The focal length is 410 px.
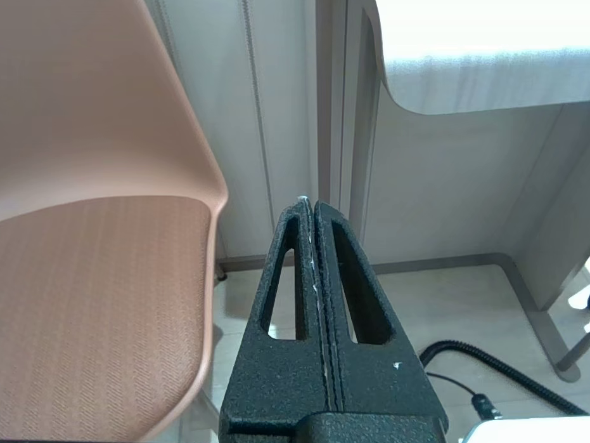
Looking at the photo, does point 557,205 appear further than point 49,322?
Yes

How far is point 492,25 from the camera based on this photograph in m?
0.285

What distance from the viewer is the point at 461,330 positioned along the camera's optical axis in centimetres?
103.6

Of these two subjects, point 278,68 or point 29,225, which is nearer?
point 29,225

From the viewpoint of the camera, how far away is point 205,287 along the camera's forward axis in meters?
0.432

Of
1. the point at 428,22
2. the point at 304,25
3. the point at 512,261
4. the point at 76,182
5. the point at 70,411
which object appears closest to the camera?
the point at 428,22

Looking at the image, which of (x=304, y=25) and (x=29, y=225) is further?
(x=304, y=25)

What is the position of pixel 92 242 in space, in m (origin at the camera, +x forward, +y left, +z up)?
(0.475, 0.238, -0.024)

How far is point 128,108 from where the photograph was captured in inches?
20.29

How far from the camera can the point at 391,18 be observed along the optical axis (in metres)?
0.285

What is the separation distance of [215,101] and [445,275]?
0.758 meters

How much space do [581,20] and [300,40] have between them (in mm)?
463

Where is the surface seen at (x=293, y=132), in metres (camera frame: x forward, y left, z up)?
(0.830, 0.003, 0.178)

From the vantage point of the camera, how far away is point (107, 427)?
34.8 cm

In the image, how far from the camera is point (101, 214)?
50.0 centimetres

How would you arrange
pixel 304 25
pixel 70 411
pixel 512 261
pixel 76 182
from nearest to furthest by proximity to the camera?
pixel 70 411 < pixel 76 182 < pixel 304 25 < pixel 512 261

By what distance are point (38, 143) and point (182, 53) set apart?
0.284 m

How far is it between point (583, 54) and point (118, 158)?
1.634ft

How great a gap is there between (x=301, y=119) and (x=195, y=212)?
37.2cm

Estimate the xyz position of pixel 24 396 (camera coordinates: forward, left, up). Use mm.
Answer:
(370, 253, -164)

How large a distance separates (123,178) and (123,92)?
115 millimetres

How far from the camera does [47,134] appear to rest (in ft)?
1.649

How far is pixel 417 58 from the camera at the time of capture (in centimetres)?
28.0
